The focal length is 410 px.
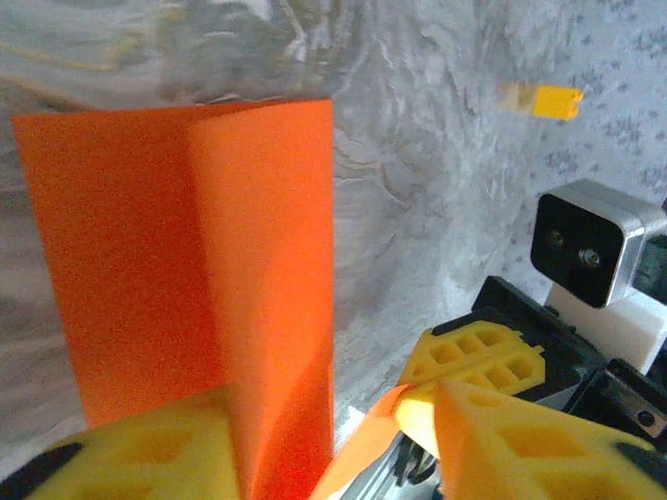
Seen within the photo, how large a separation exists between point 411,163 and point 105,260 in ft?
0.536

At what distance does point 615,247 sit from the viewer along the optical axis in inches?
5.97

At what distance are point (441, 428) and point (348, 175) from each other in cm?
10.6

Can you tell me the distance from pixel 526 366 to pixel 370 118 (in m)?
0.119

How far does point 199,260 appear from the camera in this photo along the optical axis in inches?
3.79

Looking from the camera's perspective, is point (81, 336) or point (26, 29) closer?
point (26, 29)

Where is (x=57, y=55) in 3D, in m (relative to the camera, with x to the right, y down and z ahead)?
(-0.048, -0.034, 0.070)

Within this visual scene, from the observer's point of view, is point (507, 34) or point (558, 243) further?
point (507, 34)

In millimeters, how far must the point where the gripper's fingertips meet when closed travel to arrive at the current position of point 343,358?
126

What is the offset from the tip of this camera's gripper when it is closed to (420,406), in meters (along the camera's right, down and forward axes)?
(0.029, 0.023, 0.059)

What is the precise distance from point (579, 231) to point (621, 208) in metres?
0.016

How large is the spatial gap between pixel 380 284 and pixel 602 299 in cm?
10.7

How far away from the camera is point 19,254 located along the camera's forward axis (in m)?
0.074

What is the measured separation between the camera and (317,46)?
0.409ft

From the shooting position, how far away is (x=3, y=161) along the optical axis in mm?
68

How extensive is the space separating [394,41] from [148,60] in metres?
0.109

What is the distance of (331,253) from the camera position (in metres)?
0.166

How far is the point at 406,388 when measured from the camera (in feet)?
0.517

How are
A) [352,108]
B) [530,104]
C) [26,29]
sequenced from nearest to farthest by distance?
[26,29] → [352,108] → [530,104]

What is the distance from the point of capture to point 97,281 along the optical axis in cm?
8.4

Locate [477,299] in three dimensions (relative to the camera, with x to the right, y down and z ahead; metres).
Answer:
(0.076, 0.027, 0.223)

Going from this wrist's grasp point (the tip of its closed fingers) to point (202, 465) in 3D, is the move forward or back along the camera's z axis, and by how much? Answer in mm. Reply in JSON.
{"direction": "back", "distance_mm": 33}

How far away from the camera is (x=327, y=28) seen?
0.415 ft

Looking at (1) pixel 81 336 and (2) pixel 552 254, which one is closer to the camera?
(1) pixel 81 336

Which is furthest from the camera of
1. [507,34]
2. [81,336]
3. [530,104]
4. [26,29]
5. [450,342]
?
[530,104]

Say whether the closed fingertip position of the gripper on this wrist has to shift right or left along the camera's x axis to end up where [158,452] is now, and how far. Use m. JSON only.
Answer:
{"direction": "left", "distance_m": 0.033}

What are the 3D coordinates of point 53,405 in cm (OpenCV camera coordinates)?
(-6.2, 3.4, 8.8)
